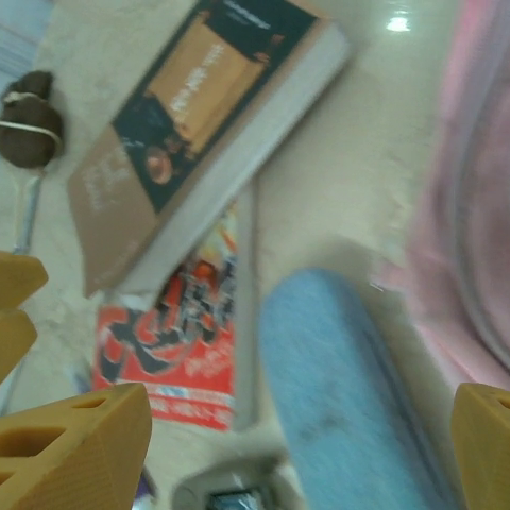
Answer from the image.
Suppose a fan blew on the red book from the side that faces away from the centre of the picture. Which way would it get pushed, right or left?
Right.
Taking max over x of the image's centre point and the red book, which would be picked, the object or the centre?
The centre.
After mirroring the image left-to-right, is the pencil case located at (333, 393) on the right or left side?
Left.
